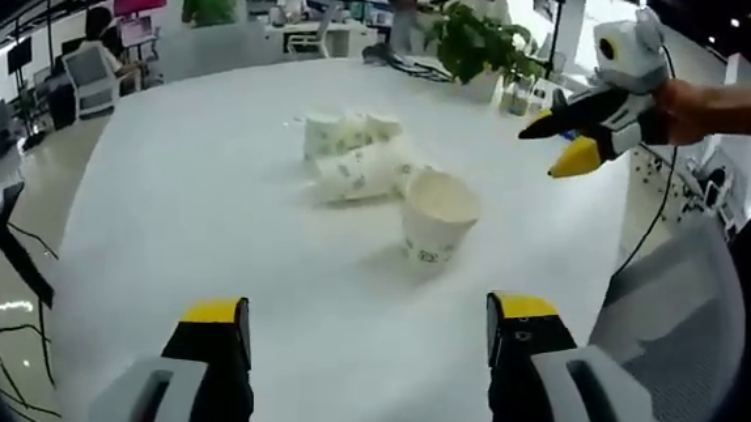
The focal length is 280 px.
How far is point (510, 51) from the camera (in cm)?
68.9
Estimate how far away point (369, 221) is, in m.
0.335
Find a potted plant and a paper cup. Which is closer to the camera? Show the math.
Potted plant: at (482, 50), depth ≈ 69.6 cm
Paper cup: at (441, 209), depth ≈ 25.1 cm
Comparison: 25.1 < 69.6
Closer to the camera: paper cup
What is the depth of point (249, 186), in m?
0.368
